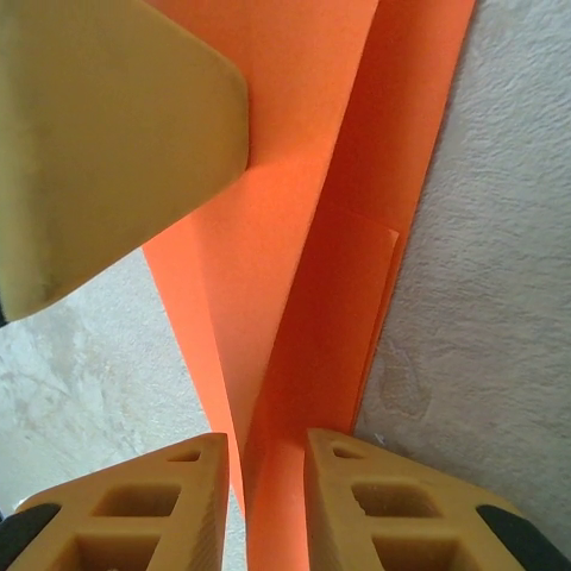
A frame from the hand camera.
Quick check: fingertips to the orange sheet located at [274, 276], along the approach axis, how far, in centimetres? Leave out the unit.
0.9
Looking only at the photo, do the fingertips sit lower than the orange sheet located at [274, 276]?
yes
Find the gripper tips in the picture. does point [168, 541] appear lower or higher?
lower
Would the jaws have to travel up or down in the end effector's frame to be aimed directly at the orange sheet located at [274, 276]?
up
